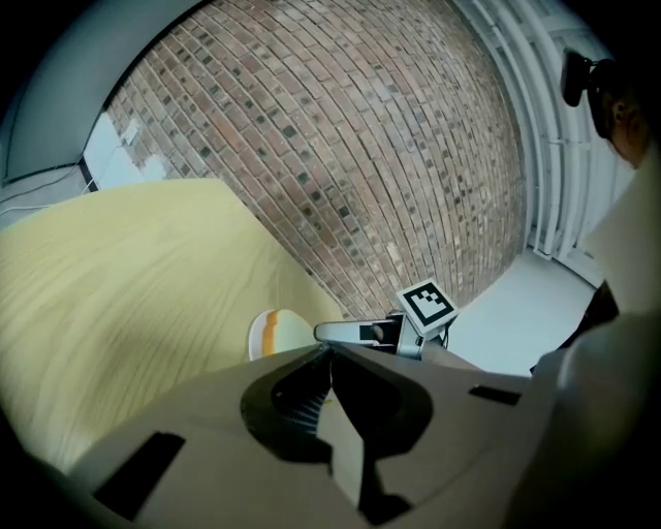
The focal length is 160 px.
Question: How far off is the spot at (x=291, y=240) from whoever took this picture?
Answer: 68.2 cm from the camera.

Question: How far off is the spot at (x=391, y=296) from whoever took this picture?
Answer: 95.5 cm from the camera.

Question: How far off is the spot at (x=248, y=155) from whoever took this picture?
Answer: 48.9 cm from the camera.

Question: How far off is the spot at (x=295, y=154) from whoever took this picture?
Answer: 52.1 cm from the camera.

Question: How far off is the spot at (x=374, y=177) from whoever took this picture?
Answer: 60.5 cm from the camera.

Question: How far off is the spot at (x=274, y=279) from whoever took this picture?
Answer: 33.1 cm from the camera.

